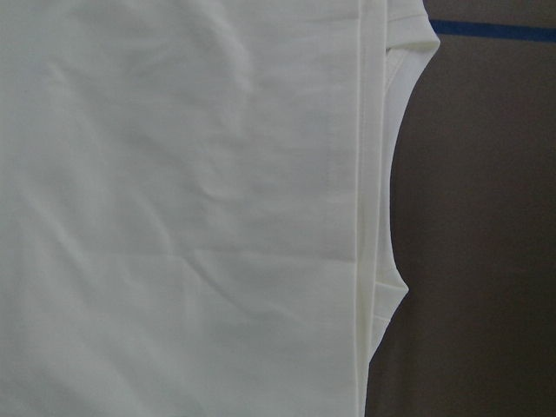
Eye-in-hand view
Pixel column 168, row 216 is 0.0 cm above the tabletop.
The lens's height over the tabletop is 26.9 cm.
